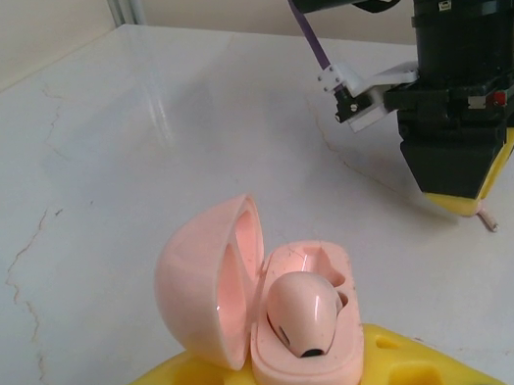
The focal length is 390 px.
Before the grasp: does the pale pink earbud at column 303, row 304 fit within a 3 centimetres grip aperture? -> yep
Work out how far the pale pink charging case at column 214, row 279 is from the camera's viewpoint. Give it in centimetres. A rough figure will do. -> 6
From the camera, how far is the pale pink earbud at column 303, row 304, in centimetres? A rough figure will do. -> 7
